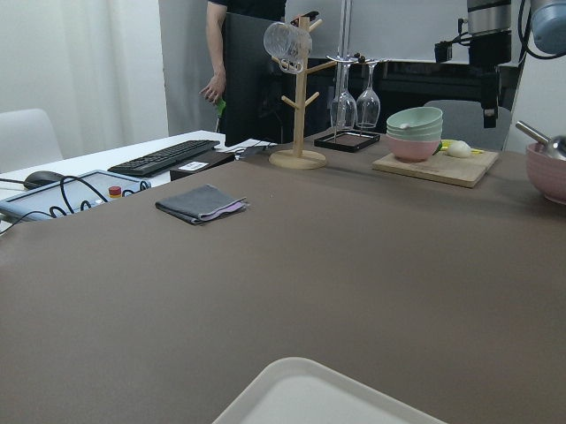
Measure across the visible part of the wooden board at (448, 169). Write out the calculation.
Physical span ≈ 24.2 cm
Opposite edges: (386, 171), (487, 169)
Span in the image = √((487 - 386)² + (171 - 169)²) = 101 px
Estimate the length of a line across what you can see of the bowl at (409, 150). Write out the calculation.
Physical span ≈ 11.4 cm
Opposite edges: (388, 148), (436, 149)
Span in the image = √((436 - 388)² + (149 - 148)²) = 48 px
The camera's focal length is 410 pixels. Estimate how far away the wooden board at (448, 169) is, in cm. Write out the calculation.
Depth = focal length · physical span / span in the image = 410 · 24.2 / 101 = 98.2 cm
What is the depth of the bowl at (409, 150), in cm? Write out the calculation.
Depth = focal length · physical span / span in the image = 410 · 11.4 / 48 = 97.4 cm
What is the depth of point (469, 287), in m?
0.527
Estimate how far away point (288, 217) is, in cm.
72.2
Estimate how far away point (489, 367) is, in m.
0.395
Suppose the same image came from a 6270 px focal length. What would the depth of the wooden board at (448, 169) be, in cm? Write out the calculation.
Depth = focal length · physical span / span in the image = 6270 · 24.2 / 101 = 1502.3 cm
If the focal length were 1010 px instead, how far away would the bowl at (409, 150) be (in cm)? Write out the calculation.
Depth = focal length · physical span / span in the image = 1010 · 11.4 / 48 = 239.9 cm
